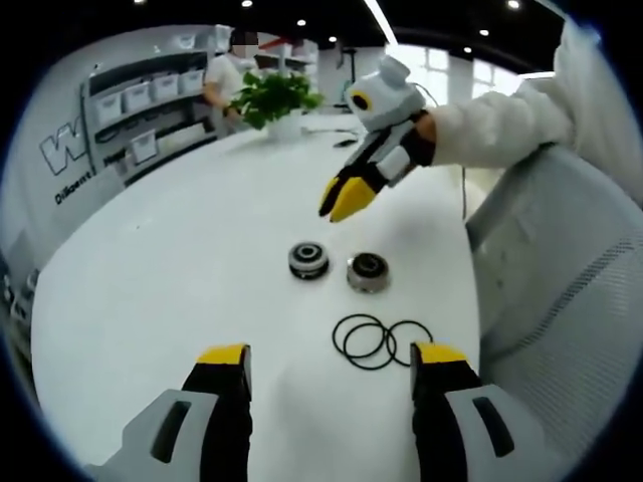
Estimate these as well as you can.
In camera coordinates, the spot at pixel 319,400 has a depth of 0.127 m.
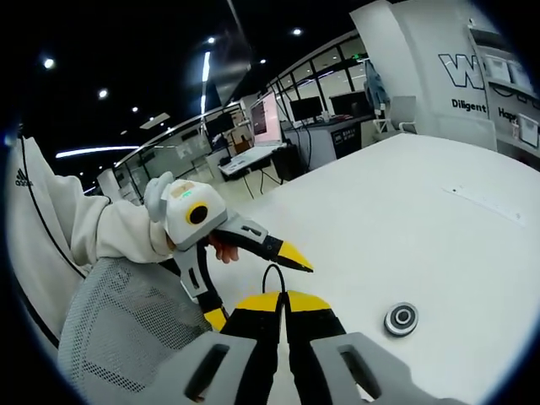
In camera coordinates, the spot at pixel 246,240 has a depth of 0.208 m.
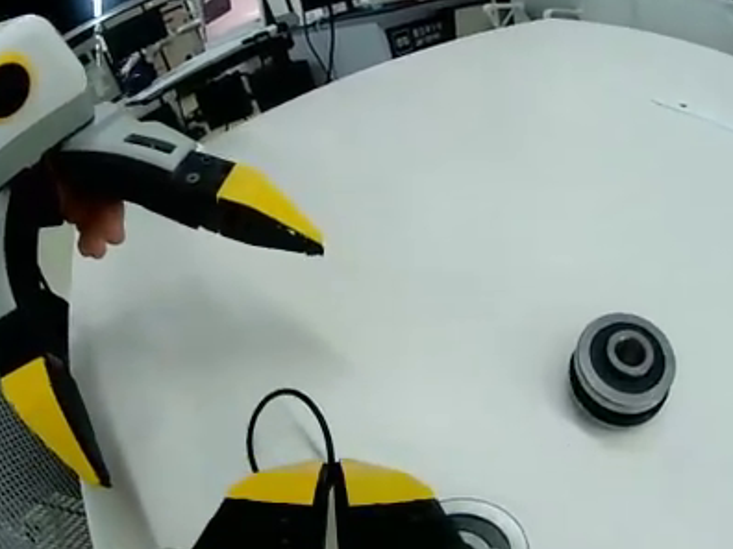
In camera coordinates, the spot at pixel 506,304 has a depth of 0.172 m.
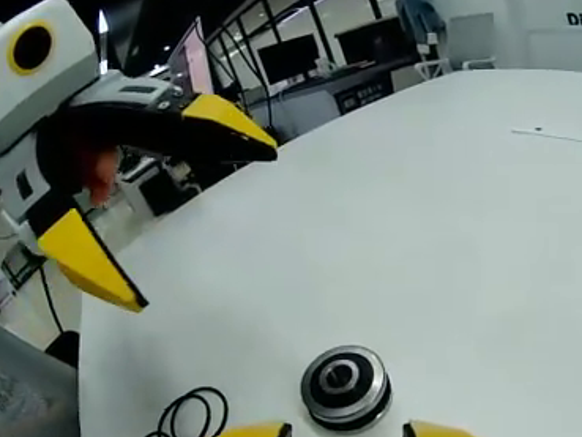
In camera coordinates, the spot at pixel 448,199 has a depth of 0.270 m.
